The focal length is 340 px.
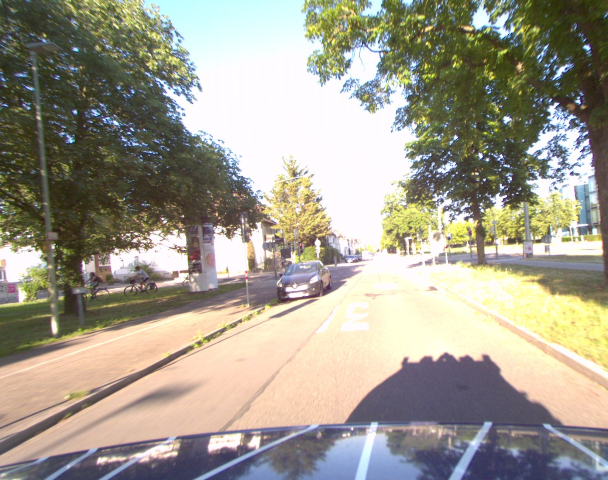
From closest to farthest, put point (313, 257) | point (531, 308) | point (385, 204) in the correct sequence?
1. point (531, 308)
2. point (313, 257)
3. point (385, 204)

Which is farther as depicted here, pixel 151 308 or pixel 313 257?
pixel 313 257

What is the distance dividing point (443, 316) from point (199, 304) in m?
10.7

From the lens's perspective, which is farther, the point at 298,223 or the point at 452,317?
the point at 298,223

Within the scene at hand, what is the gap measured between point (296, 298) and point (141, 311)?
6027 millimetres

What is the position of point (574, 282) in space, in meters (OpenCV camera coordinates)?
(8.07, 1.24, 8.57)

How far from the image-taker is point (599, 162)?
6427 mm

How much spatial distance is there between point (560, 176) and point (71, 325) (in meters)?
16.8

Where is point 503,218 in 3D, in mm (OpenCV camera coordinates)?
(43692, -4954, 66571)

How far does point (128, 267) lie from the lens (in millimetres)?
55381

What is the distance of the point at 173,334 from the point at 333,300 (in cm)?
534

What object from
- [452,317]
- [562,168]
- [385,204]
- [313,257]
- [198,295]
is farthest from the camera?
[385,204]

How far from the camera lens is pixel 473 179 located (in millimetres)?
15002

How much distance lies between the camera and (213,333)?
875cm

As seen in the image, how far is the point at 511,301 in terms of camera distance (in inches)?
299

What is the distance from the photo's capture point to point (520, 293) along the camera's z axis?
8.02 metres

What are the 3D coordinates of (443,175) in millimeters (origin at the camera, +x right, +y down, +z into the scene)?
(8291, -3837, 18822)

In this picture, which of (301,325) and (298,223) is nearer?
(301,325)

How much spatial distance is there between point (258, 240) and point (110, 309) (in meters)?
35.1

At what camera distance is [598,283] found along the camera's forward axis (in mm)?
7630

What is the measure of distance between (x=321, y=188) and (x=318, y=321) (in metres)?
43.1

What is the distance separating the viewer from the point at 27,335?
11.4 meters

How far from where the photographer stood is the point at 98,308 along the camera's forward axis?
59.6ft
